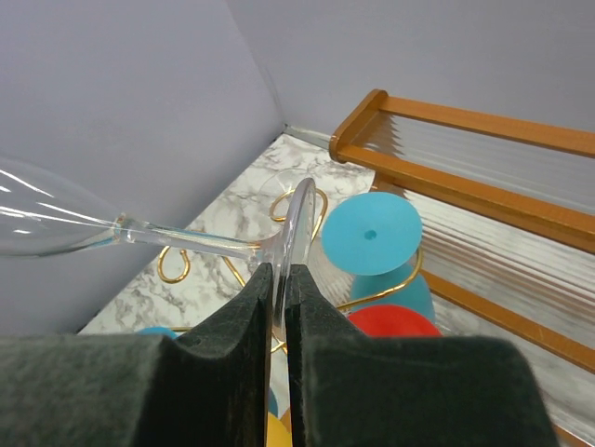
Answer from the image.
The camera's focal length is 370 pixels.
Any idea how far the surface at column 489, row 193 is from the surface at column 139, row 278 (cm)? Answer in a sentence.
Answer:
The surface at column 489, row 193 and the surface at column 139, row 278 sit about 74.5 cm from each other.
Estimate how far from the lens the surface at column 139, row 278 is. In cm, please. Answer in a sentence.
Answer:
The surface at column 139, row 278 lies at roughly 82.3 cm from the camera.
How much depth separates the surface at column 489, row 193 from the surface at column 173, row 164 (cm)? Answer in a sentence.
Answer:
Compared with the surface at column 489, row 193, the surface at column 173, row 164 is farther from the lens by 51.7 cm.
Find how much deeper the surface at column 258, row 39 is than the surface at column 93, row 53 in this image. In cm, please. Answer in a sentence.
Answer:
Along the optical axis, the surface at column 258, row 39 lies beyond the surface at column 93, row 53 by 15.8 cm.
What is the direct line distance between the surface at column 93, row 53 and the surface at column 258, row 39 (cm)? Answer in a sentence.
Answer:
Taking depth into account, the surface at column 93, row 53 and the surface at column 258, row 39 are 33.5 cm apart.
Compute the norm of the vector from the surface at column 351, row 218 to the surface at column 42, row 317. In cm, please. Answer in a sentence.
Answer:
The surface at column 42, row 317 lies at a distance from the surface at column 351, row 218 of about 77.7 cm.
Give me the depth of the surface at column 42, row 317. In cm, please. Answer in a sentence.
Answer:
From the lens, the surface at column 42, row 317 is about 76.3 cm away.
